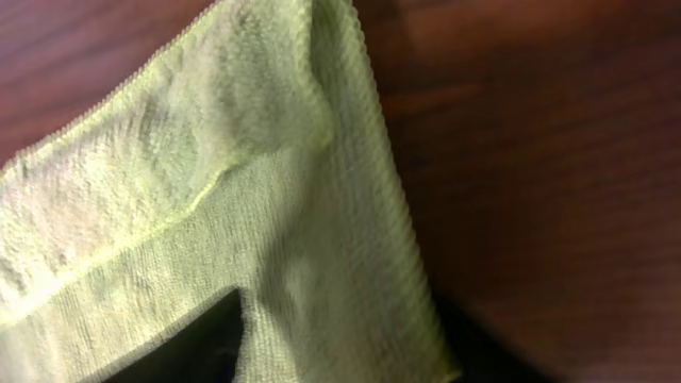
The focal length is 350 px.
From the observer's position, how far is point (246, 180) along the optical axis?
11.1cm

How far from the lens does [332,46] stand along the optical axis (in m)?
0.098

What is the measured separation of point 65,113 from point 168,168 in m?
0.069

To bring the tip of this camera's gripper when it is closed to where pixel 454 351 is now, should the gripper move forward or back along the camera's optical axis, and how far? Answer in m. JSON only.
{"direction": "back", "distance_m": 0.022}

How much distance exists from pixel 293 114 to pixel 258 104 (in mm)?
12

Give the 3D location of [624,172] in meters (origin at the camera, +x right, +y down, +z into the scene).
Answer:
(0.066, -0.004, 0.079)

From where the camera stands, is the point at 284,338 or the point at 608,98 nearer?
the point at 608,98

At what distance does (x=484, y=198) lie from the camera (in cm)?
9.1

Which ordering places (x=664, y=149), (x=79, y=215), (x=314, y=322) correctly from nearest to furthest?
(x=664, y=149), (x=314, y=322), (x=79, y=215)

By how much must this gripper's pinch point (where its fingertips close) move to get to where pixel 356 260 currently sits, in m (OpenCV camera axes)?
(0.006, -0.014, 0.006)

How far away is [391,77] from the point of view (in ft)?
0.315

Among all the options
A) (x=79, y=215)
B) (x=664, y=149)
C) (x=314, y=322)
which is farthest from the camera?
(x=79, y=215)

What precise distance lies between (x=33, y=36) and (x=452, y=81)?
17.7 centimetres

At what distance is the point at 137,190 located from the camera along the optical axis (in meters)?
0.127

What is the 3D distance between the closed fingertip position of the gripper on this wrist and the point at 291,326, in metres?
0.025

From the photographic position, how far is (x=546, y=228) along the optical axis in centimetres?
8.6

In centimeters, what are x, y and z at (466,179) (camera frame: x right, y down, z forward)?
(3.4, -0.3, 9.2)

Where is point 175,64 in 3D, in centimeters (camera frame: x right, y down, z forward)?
(-5.6, -4.4, 11.9)

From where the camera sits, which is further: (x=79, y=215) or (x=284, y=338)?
(x=79, y=215)

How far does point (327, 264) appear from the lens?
0.105m

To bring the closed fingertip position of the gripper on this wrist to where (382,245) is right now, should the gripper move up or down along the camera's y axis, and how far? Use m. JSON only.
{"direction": "up", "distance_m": 0.019}

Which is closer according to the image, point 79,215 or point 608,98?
point 608,98

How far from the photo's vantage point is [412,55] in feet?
0.306

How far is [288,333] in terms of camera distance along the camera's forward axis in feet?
0.372

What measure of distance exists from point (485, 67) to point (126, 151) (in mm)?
124

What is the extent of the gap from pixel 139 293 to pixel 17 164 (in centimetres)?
9.2

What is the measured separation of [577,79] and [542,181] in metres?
0.025
